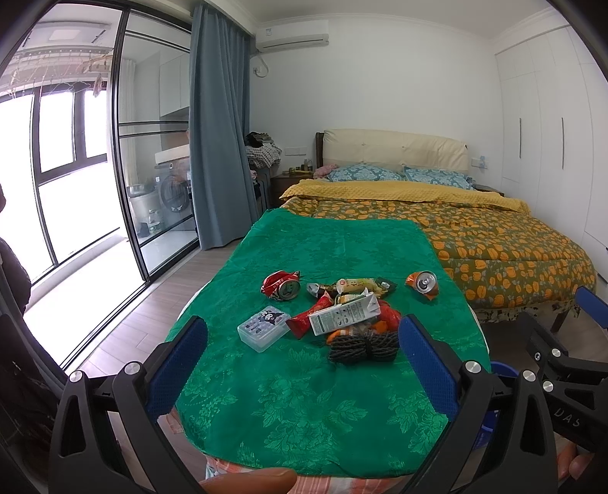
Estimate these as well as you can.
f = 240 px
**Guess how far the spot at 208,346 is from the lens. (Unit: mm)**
394 mm

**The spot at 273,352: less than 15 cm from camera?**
no

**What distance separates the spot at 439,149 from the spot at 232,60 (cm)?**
240.7 cm

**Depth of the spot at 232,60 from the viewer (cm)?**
181.9 cm

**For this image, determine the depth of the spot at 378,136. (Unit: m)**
2.212 m

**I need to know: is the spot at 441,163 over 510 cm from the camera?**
no

